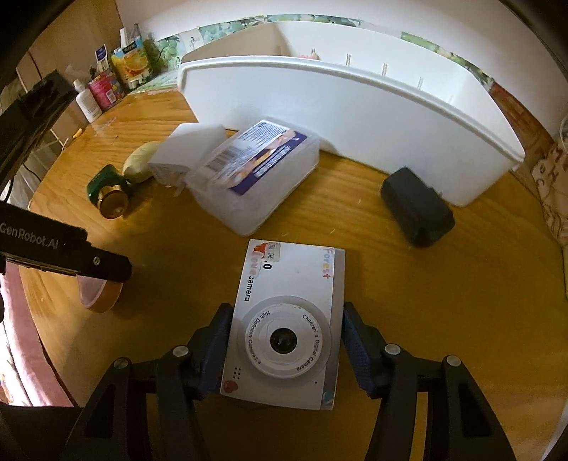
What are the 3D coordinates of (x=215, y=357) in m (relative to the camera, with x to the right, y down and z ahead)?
(-0.029, 0.043, 0.077)

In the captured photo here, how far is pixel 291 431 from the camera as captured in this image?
3.83 inches

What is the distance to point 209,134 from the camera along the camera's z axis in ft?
0.50

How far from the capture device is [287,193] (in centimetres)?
14.9

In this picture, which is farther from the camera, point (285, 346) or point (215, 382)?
point (285, 346)

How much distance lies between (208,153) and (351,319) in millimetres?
154

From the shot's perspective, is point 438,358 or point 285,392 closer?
point 285,392

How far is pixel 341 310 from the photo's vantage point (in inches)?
3.90

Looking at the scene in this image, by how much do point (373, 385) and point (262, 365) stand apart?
1.95 inches

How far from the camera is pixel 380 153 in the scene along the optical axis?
147 mm

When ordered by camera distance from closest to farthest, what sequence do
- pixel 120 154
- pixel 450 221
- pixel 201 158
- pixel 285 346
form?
pixel 285 346 → pixel 450 221 → pixel 201 158 → pixel 120 154

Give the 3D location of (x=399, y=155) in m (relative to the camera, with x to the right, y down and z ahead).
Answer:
(0.084, -0.072, 0.139)

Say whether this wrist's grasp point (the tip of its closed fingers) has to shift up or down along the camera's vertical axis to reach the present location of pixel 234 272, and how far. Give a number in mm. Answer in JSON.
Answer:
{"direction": "up", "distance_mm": 22}

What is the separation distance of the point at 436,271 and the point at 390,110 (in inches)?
4.55

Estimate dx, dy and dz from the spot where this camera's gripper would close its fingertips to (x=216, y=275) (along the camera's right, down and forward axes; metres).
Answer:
(-0.048, -0.020, 0.008)

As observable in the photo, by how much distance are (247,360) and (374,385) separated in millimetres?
57

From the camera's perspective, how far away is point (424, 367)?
6.2 centimetres

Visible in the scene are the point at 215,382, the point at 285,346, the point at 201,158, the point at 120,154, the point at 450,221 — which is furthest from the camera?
the point at 120,154

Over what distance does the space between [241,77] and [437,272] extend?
0.676 ft

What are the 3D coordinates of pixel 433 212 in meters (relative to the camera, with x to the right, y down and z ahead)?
(0.100, -0.026, 0.124)

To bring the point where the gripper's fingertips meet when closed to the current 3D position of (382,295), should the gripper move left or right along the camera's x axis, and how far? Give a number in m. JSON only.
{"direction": "right", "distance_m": 0.059}

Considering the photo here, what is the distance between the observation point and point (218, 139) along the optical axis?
0.520 ft

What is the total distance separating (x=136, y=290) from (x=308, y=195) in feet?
0.49

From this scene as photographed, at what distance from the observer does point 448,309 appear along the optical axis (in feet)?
0.40

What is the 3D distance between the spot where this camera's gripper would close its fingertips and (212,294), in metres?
0.05

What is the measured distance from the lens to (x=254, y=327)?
0.310ft
